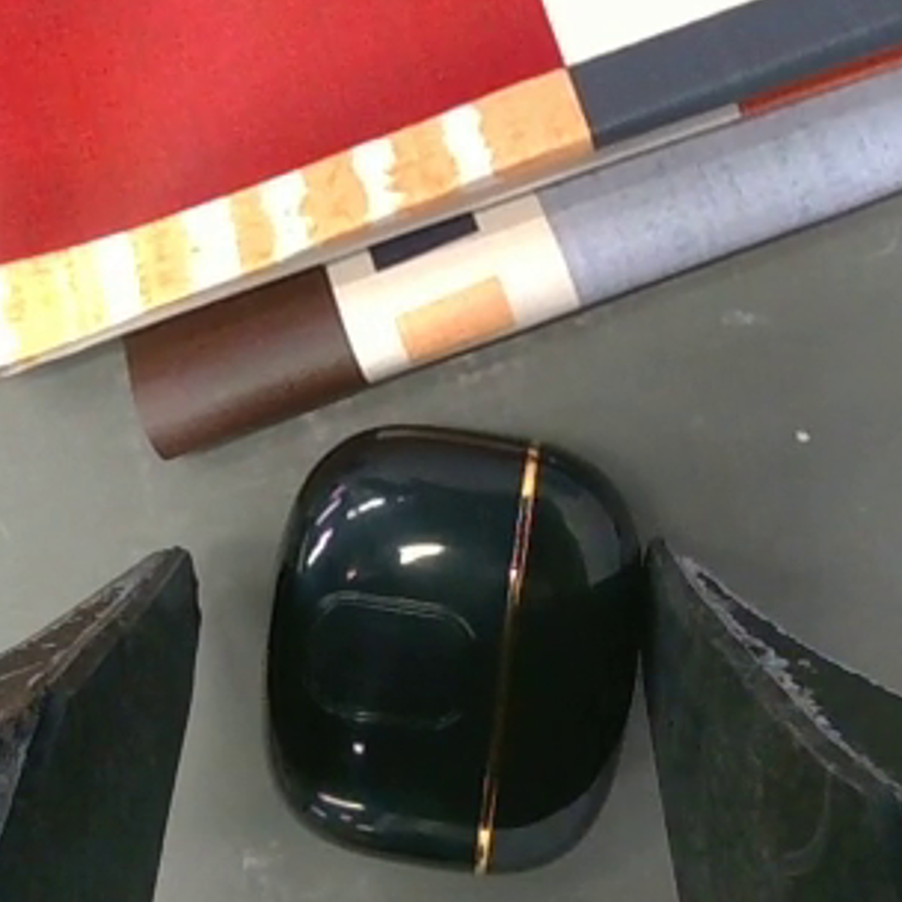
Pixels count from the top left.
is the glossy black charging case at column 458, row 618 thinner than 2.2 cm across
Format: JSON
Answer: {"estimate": false}
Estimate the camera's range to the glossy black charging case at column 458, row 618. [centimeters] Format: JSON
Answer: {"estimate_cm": 13.2}
